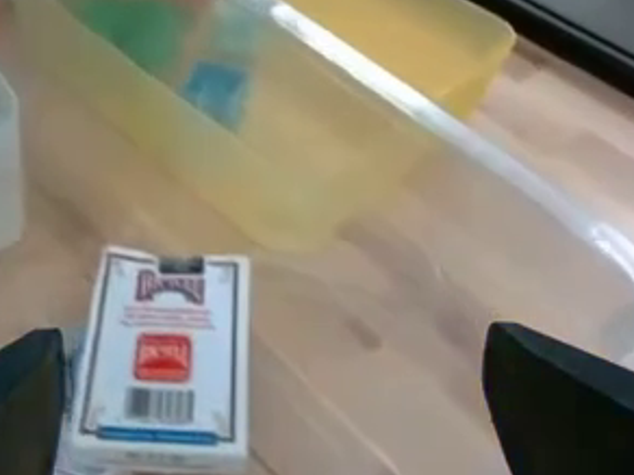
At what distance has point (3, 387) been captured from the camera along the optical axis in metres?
0.080

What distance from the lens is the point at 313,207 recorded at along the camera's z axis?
34.2 centimetres

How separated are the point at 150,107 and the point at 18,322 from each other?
131 mm

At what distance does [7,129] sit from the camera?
0.291 metres

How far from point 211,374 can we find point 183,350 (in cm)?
1.6

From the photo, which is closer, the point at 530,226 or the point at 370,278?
the point at 530,226

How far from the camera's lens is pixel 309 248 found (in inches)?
14.63

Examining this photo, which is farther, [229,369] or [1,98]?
[1,98]

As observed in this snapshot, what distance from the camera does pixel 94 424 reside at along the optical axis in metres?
0.253

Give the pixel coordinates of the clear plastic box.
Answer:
(576, 261)

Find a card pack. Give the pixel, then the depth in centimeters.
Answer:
(161,363), 27.4 centimeters

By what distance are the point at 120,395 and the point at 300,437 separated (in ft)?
0.279

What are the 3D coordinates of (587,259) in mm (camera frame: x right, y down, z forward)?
(74, 6, 207)

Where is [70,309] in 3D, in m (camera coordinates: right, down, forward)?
(-0.119, 0.034, 0.329)

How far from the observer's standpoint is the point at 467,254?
38.9 centimetres

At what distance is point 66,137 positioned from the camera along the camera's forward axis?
403 mm

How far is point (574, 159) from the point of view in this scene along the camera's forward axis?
0.452m

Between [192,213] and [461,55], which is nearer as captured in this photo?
[192,213]

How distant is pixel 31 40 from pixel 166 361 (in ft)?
0.825
